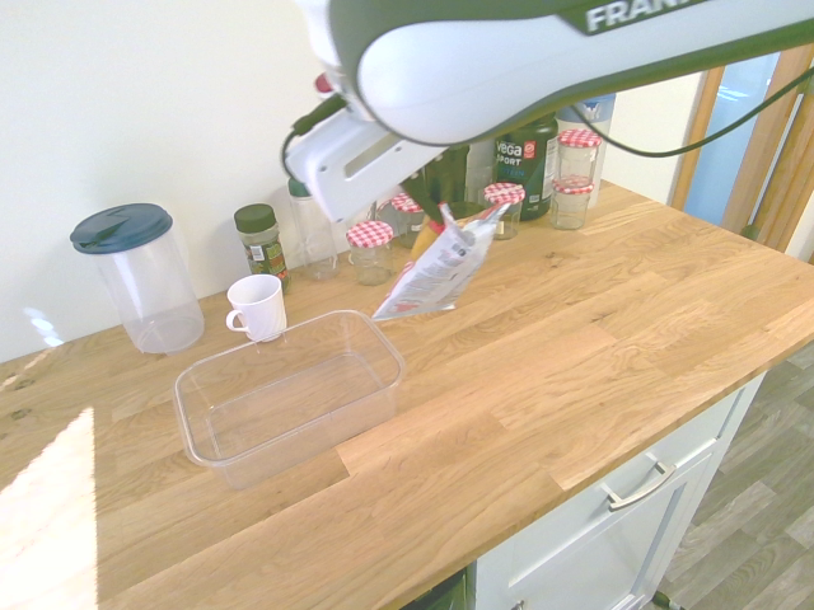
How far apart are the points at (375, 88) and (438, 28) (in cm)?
4.1
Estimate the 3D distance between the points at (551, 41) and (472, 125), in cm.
4.9
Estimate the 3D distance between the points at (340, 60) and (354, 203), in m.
0.123
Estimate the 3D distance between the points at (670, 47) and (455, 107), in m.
0.084
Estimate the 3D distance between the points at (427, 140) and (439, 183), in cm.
23.7
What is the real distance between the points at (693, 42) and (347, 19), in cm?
13.7
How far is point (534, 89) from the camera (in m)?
0.212
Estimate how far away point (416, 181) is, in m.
0.460
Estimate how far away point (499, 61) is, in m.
0.200
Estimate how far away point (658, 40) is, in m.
0.187
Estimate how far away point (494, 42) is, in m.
0.195
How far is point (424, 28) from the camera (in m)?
0.196
